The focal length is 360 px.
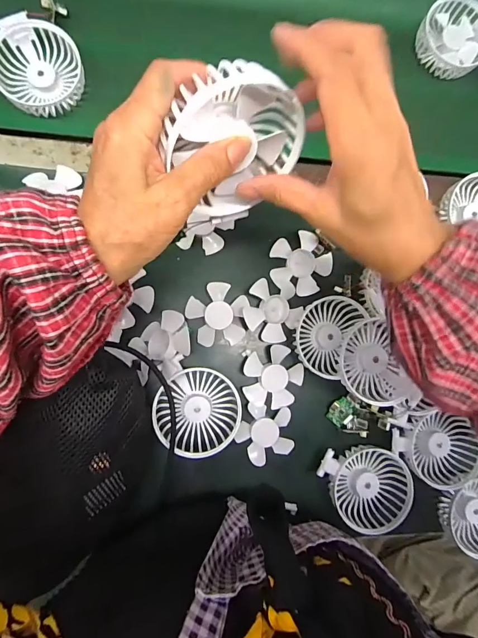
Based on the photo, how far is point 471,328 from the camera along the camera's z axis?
0.667 feet

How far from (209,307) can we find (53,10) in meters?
0.358

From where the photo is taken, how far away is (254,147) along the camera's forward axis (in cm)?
22.7

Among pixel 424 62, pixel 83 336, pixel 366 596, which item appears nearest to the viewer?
pixel 83 336

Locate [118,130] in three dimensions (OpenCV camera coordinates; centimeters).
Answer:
(-6.1, -9.4, 18.3)

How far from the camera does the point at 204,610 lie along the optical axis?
0.725 ft

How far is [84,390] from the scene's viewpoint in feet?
0.940

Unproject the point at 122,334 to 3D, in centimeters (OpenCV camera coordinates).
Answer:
(-12.6, 1.7, 39.4)

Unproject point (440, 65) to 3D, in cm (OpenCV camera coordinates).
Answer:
(24.7, -31.1, 44.8)

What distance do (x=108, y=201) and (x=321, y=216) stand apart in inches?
4.74

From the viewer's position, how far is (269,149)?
0.810 feet

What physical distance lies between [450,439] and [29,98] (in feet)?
1.981

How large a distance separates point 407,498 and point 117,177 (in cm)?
42.3

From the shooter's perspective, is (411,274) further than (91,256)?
Yes

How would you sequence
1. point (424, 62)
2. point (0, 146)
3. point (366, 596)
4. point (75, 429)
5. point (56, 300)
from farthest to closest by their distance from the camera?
point (424, 62) → point (0, 146) → point (75, 429) → point (366, 596) → point (56, 300)

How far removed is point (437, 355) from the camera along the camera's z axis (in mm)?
215

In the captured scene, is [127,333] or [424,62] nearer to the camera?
[127,333]

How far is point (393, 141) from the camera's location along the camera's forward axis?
7.29 inches

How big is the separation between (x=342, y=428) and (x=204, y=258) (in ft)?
0.823

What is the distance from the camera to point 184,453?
373 millimetres

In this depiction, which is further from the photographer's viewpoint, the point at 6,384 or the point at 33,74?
the point at 33,74

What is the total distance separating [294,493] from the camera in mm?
409

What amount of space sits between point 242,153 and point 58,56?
31.4 centimetres
